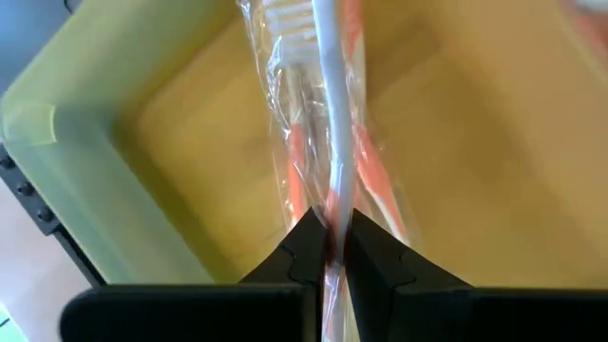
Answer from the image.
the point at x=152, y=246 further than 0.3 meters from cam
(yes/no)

No.

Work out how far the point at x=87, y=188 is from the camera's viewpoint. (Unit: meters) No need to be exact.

Approximately 0.15 meters.

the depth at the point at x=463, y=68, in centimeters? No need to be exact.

Approximately 15 centimeters.

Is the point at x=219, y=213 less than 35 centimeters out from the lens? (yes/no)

Yes.

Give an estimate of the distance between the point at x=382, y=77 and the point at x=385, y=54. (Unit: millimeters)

Approximately 11 millimeters.

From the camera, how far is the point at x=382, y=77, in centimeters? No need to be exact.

Approximately 15 centimeters.

